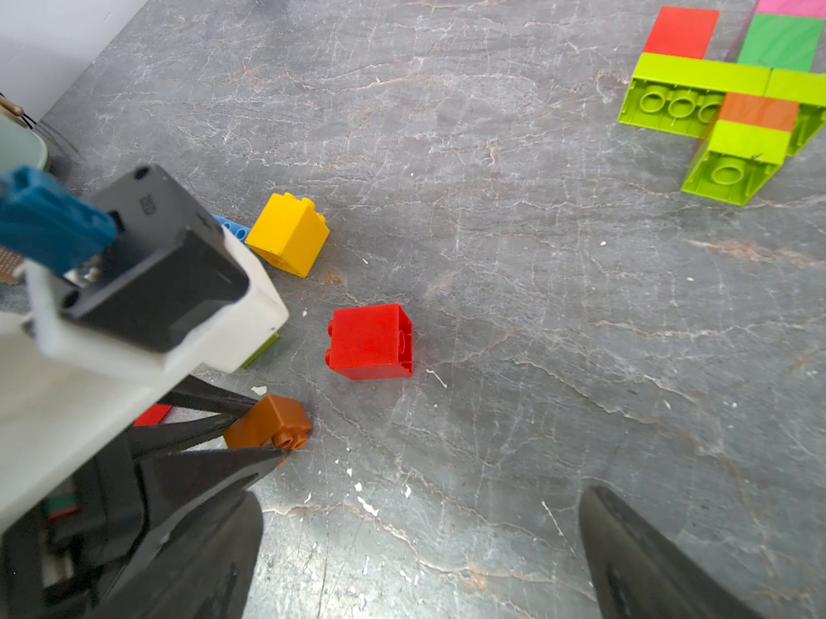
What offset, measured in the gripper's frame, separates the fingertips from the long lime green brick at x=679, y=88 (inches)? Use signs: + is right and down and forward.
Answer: 6.0, -4.1, 7.0
